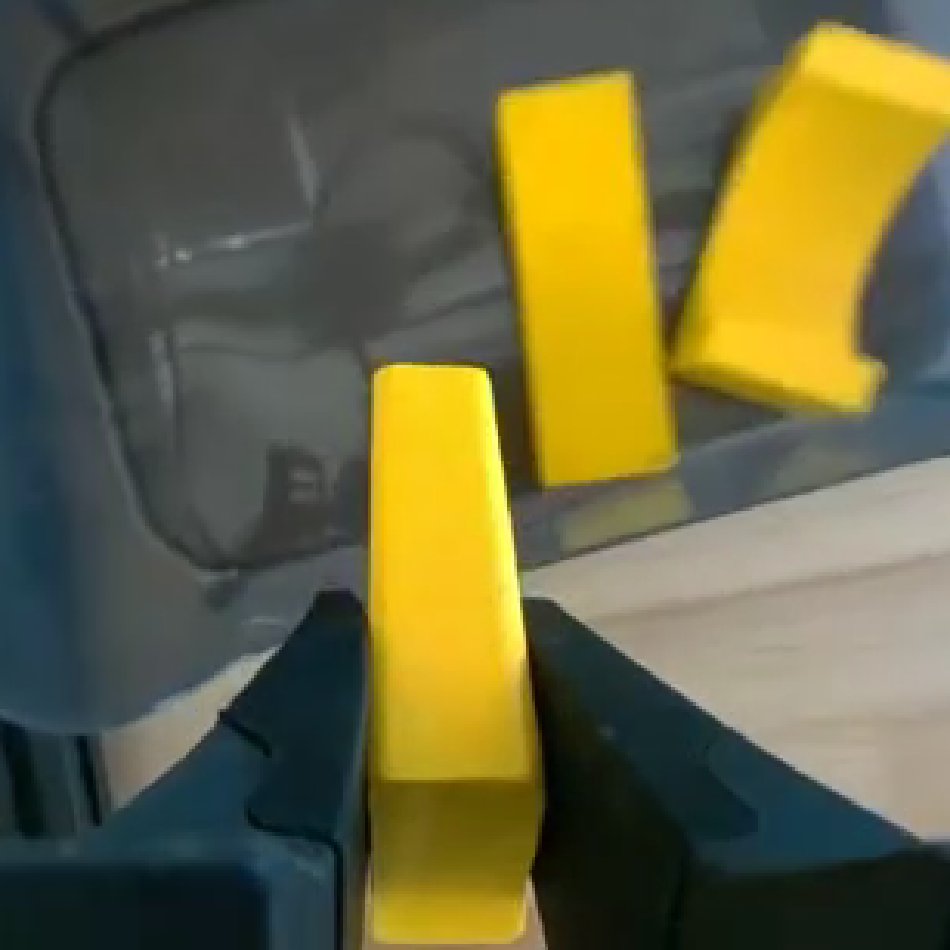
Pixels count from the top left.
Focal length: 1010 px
Express, in the camera's frame, the shift needed to bring the straight bar at (583,273) to the location of the yellow block at (447,645): left/right, up/down, forward/back.

0.036 metres to the left; 0.055 metres down; 0.101 metres back

Is the straight bar too wide to fit between gripper fingers that open to 0.06 metres?

no

